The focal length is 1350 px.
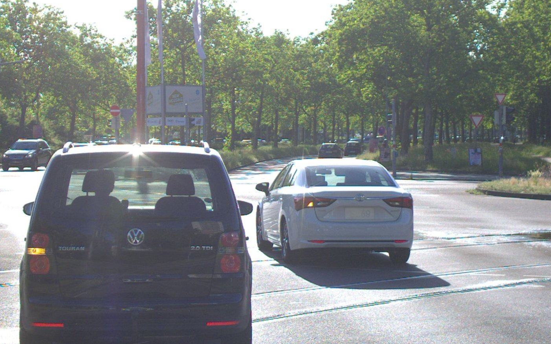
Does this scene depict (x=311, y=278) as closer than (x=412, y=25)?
Yes

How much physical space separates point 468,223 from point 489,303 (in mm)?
13175

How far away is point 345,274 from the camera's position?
17.9m

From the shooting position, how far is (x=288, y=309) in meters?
14.1

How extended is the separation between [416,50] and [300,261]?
2216 inches

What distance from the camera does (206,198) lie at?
926cm

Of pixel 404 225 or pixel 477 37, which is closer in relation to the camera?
pixel 404 225

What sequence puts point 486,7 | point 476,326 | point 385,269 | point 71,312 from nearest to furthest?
point 71,312, point 476,326, point 385,269, point 486,7

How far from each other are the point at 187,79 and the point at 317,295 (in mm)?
63194

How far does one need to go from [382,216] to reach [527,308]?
3721 mm

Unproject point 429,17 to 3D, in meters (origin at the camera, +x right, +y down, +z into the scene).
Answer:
(9.02, -9.01, 79.11)

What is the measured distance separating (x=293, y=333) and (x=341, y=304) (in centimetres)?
249

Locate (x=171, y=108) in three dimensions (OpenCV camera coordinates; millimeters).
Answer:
(-5637, -3431, 72737)

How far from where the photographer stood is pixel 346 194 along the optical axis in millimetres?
17968

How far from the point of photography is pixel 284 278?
56.6 ft

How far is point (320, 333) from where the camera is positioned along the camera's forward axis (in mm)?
12114

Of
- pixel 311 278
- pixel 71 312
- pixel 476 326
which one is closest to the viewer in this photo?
pixel 71 312

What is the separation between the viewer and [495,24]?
74844 mm

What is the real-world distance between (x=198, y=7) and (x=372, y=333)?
6812cm

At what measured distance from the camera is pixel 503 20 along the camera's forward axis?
245 ft

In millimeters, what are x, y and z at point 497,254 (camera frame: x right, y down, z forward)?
(3478, 1286, 21208)

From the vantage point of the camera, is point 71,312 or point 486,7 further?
point 486,7

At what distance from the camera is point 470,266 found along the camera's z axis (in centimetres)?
1924
